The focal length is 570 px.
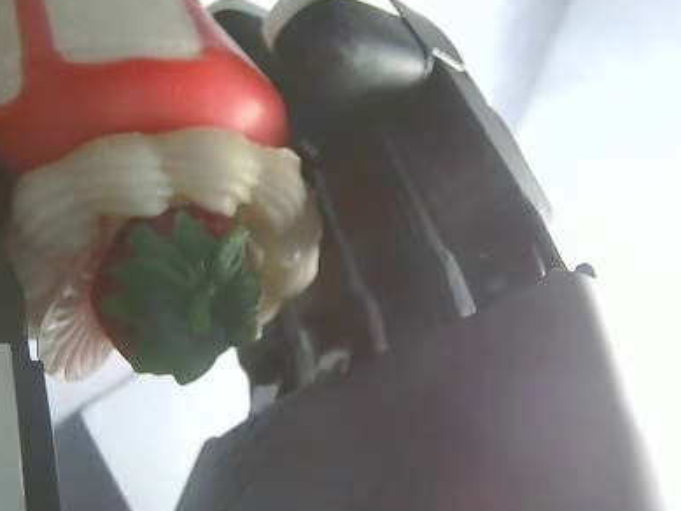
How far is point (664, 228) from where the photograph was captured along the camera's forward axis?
270 millimetres

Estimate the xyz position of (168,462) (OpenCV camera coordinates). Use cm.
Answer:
(-6.8, 8.2, 22.2)

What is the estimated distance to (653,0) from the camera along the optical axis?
217mm

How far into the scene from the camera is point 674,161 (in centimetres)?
24.4

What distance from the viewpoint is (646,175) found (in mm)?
259

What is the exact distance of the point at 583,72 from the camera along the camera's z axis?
25.9cm

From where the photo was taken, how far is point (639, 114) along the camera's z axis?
24.5cm

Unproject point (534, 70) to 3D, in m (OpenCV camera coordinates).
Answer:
(0.091, -0.086, 0.278)

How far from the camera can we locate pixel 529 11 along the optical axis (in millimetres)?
238

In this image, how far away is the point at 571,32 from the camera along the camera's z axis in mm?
258

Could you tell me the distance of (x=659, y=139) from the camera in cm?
24.4

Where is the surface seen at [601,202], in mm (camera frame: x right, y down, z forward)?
(126, -26, 289)
